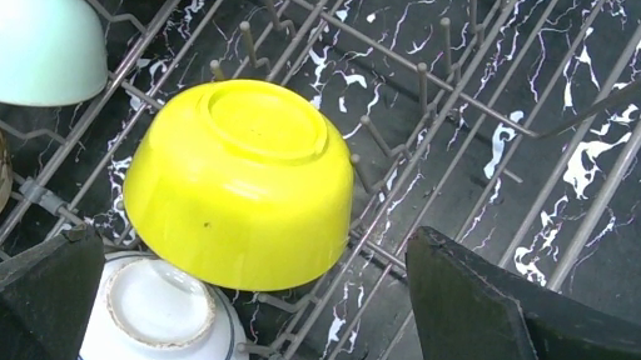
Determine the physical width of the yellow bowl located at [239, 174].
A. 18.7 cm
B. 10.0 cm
B
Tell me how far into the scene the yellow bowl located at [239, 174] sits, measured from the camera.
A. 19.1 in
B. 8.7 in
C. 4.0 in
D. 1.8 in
B
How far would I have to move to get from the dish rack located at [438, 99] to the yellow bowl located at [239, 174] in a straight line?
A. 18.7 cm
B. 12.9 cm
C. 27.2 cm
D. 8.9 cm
A
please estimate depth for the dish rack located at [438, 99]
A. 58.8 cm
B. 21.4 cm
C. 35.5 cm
C
